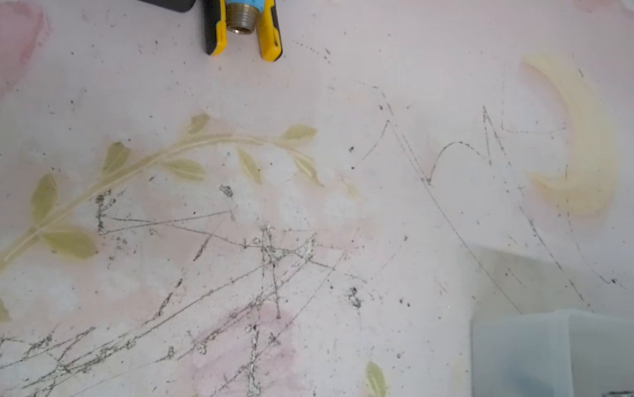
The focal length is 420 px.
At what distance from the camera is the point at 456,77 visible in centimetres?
40.0

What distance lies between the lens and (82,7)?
0.238 meters

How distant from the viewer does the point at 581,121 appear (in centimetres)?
47.7

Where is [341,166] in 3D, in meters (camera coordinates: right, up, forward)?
(0.014, 0.022, 0.315)

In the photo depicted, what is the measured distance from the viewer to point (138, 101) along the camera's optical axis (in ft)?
0.804

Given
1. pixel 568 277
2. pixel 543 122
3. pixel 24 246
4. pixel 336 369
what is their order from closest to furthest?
pixel 24 246
pixel 336 369
pixel 568 277
pixel 543 122

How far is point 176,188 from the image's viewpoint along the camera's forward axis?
9.73 inches

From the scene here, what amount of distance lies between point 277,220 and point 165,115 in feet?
0.318

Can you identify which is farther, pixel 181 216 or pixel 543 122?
pixel 543 122

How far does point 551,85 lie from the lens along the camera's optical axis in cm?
46.7

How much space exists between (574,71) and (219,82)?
0.388m

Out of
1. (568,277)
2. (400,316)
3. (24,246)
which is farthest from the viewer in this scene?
(568,277)

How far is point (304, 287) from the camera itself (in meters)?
0.279

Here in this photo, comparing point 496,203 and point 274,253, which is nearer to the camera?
point 274,253

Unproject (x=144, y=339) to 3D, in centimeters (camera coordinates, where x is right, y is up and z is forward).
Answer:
(-9.7, -7.4, 22.0)

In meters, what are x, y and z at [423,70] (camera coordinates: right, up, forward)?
(0.085, 0.101, 0.381)

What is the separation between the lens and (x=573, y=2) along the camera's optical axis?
0.521 meters

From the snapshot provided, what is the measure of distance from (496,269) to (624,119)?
0.262 meters

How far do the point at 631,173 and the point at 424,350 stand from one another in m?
0.321

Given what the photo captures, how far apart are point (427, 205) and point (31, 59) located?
29.3 centimetres

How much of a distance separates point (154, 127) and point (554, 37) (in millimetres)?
428

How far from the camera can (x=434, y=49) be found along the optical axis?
39.4 cm

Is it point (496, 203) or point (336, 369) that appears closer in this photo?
point (336, 369)
